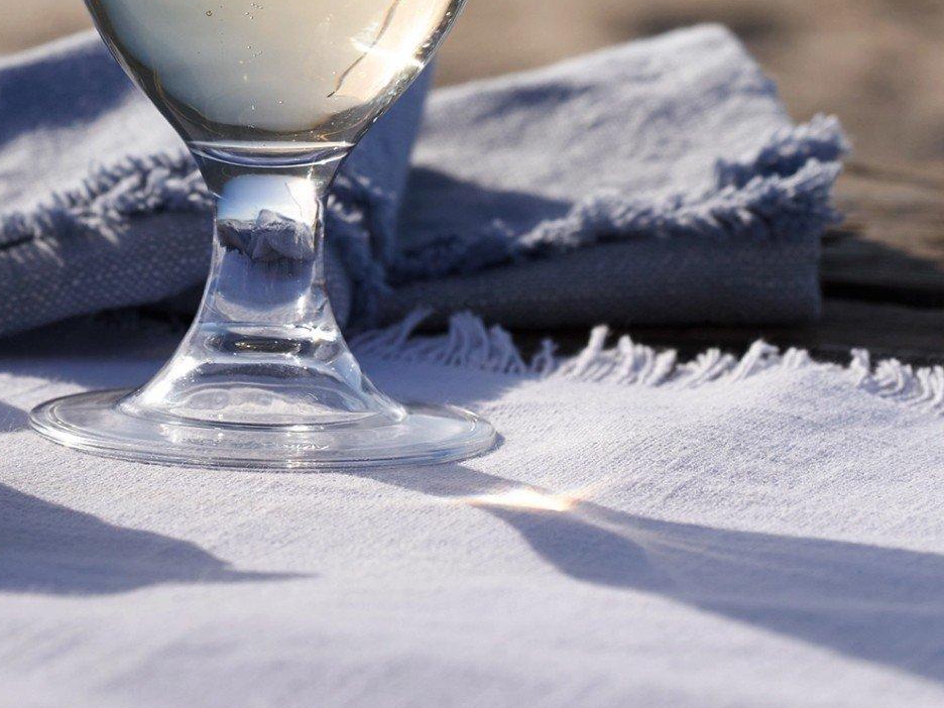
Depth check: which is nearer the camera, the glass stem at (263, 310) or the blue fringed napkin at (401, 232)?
glass stem

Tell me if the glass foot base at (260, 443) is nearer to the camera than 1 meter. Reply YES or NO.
YES

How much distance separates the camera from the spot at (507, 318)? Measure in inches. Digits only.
26.7

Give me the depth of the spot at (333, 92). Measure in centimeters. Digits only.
59.2

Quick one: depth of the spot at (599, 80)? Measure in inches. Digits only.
30.5

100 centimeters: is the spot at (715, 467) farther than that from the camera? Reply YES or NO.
NO

